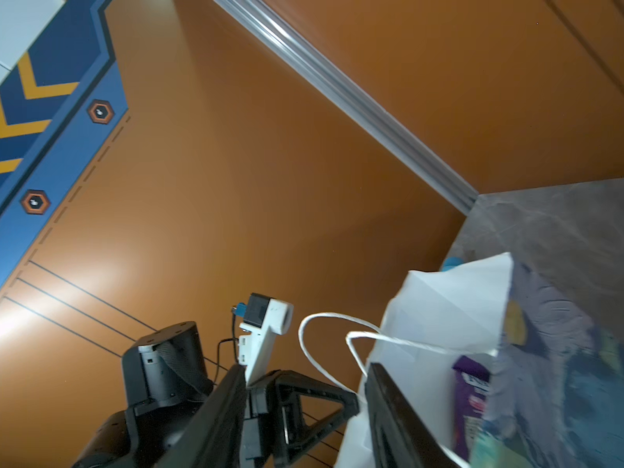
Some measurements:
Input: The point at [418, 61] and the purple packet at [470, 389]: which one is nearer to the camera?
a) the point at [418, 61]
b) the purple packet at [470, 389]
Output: b
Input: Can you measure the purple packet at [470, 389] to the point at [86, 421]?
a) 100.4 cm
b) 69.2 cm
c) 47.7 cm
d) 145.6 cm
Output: b
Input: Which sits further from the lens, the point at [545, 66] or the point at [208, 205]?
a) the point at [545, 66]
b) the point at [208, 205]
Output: b
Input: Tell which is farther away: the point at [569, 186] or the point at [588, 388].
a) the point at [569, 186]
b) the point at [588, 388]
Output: a
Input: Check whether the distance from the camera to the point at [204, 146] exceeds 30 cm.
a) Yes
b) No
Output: a
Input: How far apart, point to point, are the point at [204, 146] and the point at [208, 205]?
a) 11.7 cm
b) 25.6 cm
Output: a
